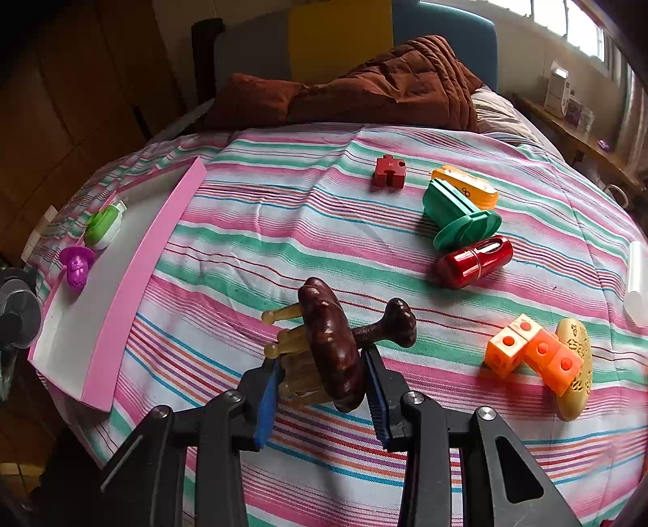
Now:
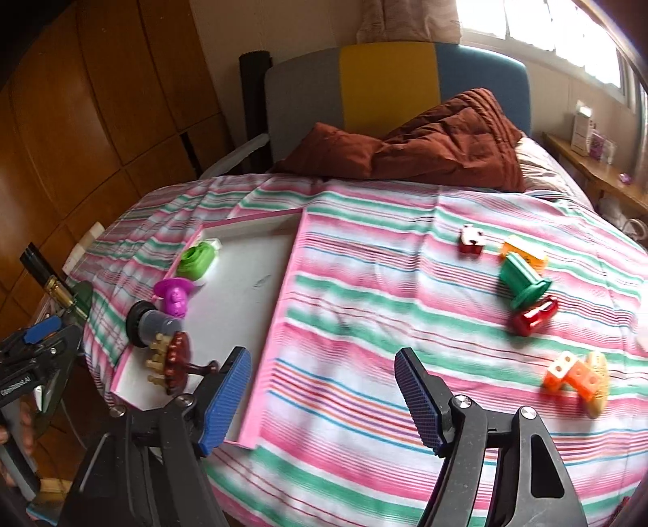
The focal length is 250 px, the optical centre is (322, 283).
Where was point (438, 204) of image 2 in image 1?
[355, 138]
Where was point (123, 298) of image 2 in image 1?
[54, 273]
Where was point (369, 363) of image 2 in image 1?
[218, 318]
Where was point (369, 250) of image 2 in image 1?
[259, 191]
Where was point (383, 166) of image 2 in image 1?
[300, 107]
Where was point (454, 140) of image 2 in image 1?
[389, 78]
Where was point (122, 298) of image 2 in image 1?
[54, 273]
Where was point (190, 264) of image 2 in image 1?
[91, 228]
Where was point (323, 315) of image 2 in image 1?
[186, 265]
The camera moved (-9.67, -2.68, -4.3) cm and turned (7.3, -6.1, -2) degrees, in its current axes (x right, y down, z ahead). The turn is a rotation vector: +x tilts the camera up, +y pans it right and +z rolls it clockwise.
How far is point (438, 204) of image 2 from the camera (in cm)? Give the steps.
In image 1: (355, 138)
Lens distortion: too large to triangulate
Depth ≈ 33.9 cm
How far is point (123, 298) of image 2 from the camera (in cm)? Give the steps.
In image 1: (54, 273)
Lens distortion: too large to triangulate
Depth ≈ 34.0 cm
